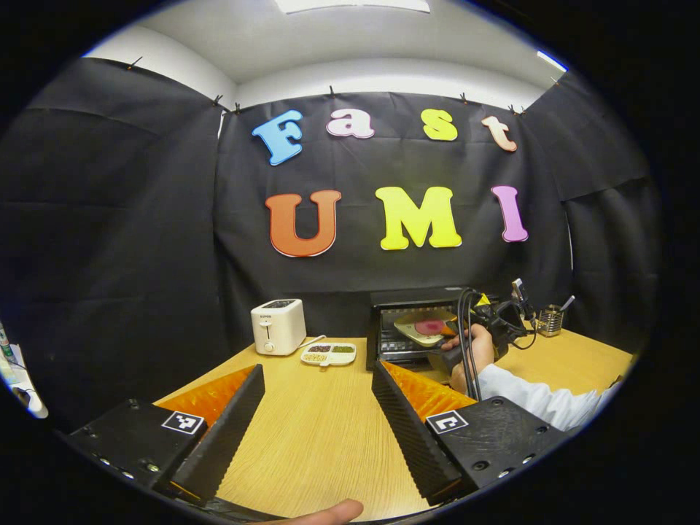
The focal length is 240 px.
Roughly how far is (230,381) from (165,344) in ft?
2.520

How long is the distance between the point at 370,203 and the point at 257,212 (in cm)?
47.0

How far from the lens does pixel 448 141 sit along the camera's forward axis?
0.888m

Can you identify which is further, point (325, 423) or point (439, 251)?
point (439, 251)

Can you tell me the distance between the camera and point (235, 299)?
91.1 cm

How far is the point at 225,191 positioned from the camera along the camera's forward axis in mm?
883

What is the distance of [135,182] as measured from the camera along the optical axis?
48.5cm

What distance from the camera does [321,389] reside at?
0.430 meters

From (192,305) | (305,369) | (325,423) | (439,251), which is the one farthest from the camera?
(439,251)

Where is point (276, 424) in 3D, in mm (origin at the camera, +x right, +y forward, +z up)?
(-114, 293, -317)

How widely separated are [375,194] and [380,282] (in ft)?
1.324

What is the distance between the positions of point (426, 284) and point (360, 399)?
596 millimetres

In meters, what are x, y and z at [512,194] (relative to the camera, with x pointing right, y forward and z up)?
(0.748, 0.822, 0.345)

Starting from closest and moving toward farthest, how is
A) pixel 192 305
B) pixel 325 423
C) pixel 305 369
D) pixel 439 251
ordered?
1. pixel 325 423
2. pixel 305 369
3. pixel 192 305
4. pixel 439 251

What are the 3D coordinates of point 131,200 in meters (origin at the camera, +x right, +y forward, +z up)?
(-0.699, 0.481, 0.240)

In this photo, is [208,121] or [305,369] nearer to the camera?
[305,369]

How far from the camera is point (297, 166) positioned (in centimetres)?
92.6

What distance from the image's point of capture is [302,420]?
1.028 feet

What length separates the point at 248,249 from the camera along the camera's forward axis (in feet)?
2.937

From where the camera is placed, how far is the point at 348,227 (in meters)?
0.910

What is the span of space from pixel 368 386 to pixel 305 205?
778 mm

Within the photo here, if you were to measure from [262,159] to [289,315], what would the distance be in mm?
808

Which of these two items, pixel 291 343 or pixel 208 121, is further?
pixel 208 121
